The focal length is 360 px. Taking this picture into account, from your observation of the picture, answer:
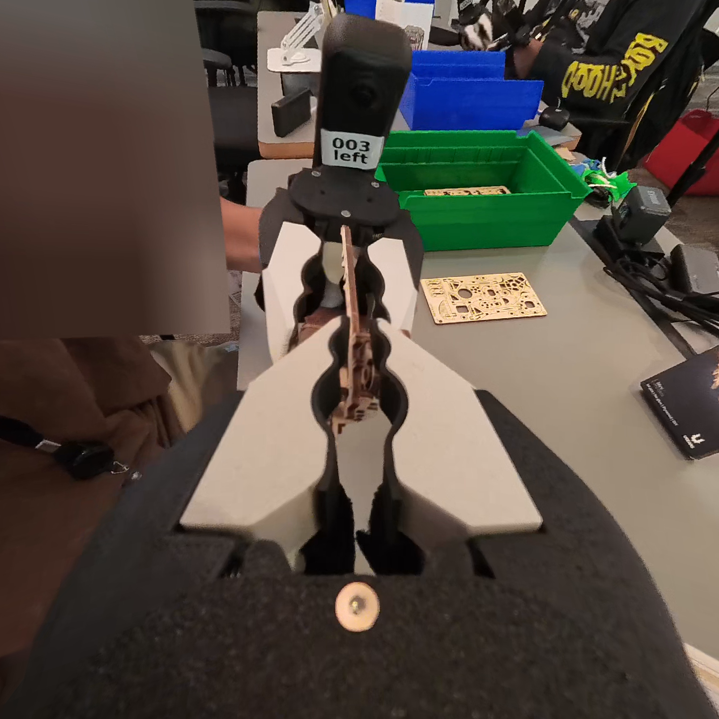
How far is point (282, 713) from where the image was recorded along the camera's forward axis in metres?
0.041

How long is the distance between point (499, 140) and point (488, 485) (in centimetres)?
75.0

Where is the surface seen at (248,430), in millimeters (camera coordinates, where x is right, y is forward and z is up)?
(-25, 83, -16)

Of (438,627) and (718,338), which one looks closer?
(438,627)

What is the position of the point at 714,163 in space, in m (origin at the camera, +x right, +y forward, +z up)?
(1.853, 1.852, 1.018)

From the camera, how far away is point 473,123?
808 millimetres

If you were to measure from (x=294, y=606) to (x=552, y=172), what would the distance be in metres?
0.735

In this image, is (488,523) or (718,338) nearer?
(488,523)

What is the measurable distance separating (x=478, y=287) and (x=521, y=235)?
0.133m

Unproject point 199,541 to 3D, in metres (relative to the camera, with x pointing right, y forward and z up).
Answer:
(-0.027, 0.062, -0.031)

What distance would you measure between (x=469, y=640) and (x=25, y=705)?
5.6 centimetres

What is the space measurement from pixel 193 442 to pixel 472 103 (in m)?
0.939

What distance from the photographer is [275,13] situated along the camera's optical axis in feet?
4.717

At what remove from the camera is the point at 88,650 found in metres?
0.049

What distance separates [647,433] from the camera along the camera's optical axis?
0.404 metres

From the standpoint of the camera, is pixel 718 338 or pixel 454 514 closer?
pixel 454 514

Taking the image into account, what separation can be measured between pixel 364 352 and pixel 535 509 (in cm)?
10.2

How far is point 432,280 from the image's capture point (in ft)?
1.772

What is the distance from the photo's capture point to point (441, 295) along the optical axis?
0.522 metres

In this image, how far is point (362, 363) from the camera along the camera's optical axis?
156 millimetres

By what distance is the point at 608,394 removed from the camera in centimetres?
43.5
